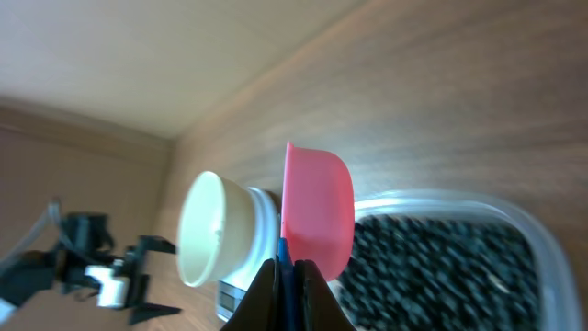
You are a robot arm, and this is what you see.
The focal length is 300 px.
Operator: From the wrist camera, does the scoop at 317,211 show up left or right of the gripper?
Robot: The answer is right.
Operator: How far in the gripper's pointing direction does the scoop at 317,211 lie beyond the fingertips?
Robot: Roughly 1.5 inches ahead of the tips.
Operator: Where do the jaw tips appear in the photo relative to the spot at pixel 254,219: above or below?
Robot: In the photo, the jaw tips are below the spot at pixel 254,219.
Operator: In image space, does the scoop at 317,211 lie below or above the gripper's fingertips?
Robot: The scoop at 317,211 appears above the gripper's fingertips in the picture.
